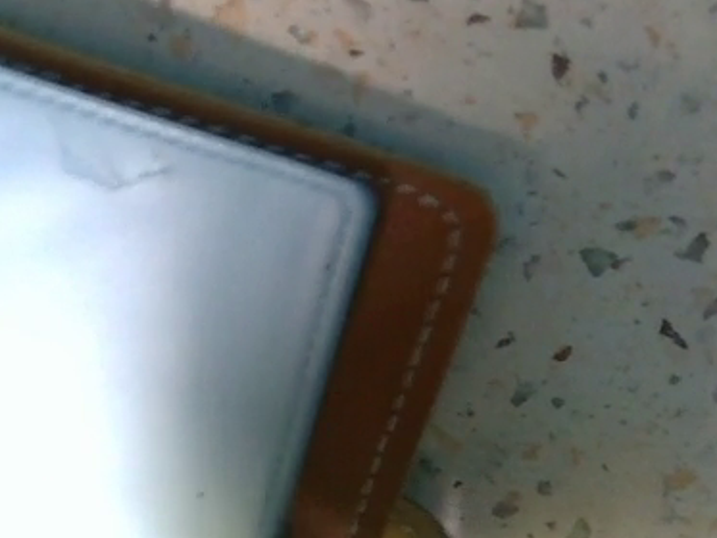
Distance from the spot at pixel (100, 273) to the spot at pixel (56, 277), in centimetres?
Around 0.5 cm, point to point.

Please verify whether the lens is less than 4 cm from the spot at pixel (56, 277). True or false?
false

Looking at this photo, what's the depth of the spot at pixel (406, 250), in centimetres?
Around 7.5 cm.

How far away from the viewer does the spot at pixel (114, 177) sit, in centimetres?
I'd estimate 7.6 cm.

Estimate the distance between the camera and the spot at pixel (237, 72). Use centimetres.
Somewhere near 8.3 cm.

Has the spot at pixel (172, 225) got more than 6 cm of space between it and the camera? True or false?
true

